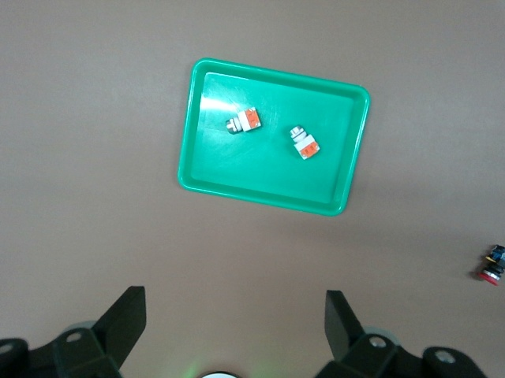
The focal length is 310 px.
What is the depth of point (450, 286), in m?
0.66
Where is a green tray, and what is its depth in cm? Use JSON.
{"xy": [260, 198], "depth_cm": 61.1}
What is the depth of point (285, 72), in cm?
56.4
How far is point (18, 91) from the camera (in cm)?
60.0
